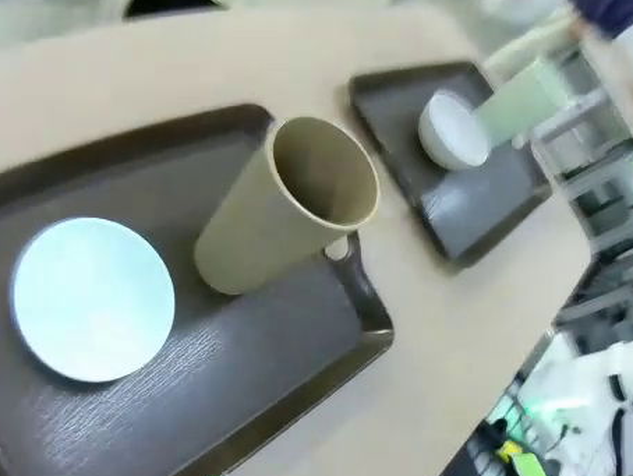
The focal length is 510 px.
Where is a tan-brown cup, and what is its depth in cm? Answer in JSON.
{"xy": [314, 176], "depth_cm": 37.9}
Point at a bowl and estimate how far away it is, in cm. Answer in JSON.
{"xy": [449, 130], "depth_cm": 68.2}
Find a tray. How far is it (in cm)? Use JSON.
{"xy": [87, 462], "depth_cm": 31.4}
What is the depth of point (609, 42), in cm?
219.6
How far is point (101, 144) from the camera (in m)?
0.374
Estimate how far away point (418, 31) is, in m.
0.818
